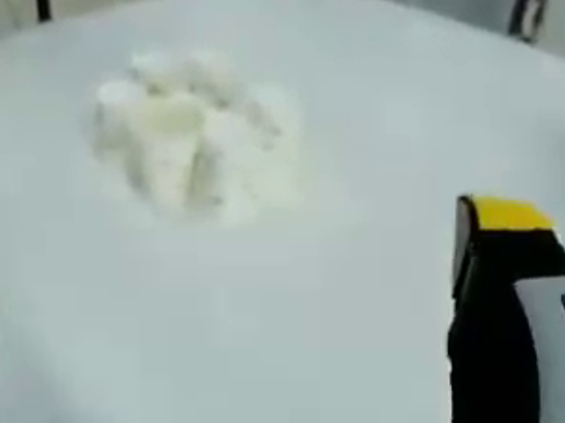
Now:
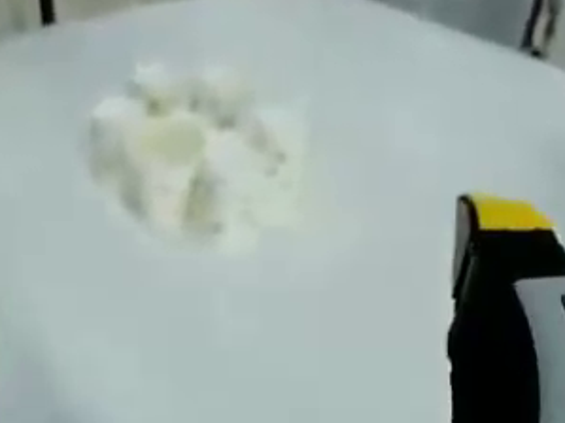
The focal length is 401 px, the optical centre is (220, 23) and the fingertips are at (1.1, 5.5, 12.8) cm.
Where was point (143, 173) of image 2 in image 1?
[146, 148]
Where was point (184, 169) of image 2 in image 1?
[185, 142]
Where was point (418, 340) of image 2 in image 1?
[416, 327]
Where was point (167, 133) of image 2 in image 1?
[168, 113]
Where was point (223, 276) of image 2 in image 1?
[222, 261]
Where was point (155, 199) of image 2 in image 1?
[158, 172]
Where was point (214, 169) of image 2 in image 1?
[214, 143]
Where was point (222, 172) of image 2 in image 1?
[221, 146]
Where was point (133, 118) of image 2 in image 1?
[135, 100]
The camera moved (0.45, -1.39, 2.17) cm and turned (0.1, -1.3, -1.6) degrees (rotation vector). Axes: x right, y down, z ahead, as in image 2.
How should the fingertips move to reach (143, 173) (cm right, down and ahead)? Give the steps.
Same point in image 1: (146, 148)
Lens distortion: too large to triangulate
Depth by eye ≈ 30.4 cm
Right of the camera ≈ -6.3 cm
Down from the camera ≈ 12.1 cm
Offset = (right, down, depth) − fingertips = (-6.3, 12.1, 30.4) − (1.1, 5.5, 12.8) = (-7.4, 6.6, 17.6) cm
Between the fingers? no
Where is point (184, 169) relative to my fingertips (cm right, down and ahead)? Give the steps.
Same point in image 1: (185, 142)
Lens distortion: too large to triangulate
Depth by eye ≈ 30.2 cm
Right of the camera ≈ -2.9 cm
Down from the camera ≈ 11.5 cm
Offset = (right, down, depth) − fingertips = (-2.9, 11.5, 30.2) − (1.1, 5.5, 12.8) = (-4.0, 6.0, 17.4) cm
Between the fingers? no
